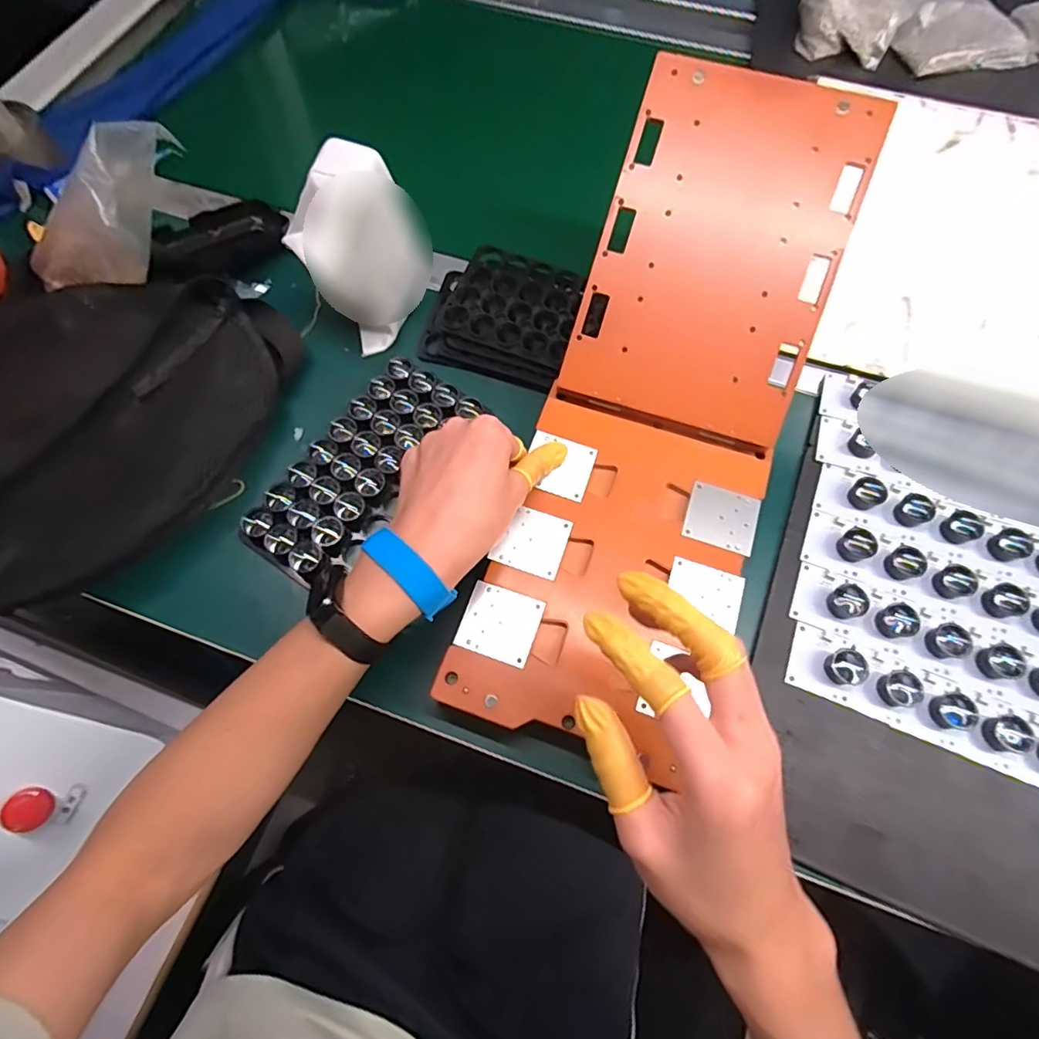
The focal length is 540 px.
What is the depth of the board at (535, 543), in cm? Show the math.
Edge pixels: (488, 554), (555, 577)
Real size ≈ 4.8 cm
Size in the image = √((555 − 488)² + (577 − 554)²) = 71 px
Distance from the camera = focal length × real size / size in the image = 540 × 4.8 / 71 = 36.5 cm
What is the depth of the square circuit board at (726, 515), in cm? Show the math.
Edge pixels: (686, 508), (756, 530)
Real size ≈ 5.0 cm
Size in the image = √((756 − 686)² + (530 − 508)²) = 73 px
Distance from the camera = focal length × real size / size in the image = 540 × 5.0 / 73 = 37.0 cm
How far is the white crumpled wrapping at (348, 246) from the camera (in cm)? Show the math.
Edge pixels: (309, 168), (412, 313)
Real size ≈ 14.0 cm
Size in the image = √((412 − 309)² + (313 − 168)²) = 178 px
Distance from the camera = focal length × real size / size in the image = 540 × 14.0 / 178 = 42.5 cm
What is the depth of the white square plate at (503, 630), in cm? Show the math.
Edge pixels: (465, 611), (535, 637)
Real size ≈ 4.8 cm
Size in the image = √((535 − 465)² + (637 − 611)²) = 75 px
Distance from the camera = focal length × real size / size in the image = 540 × 4.8 / 75 = 34.6 cm
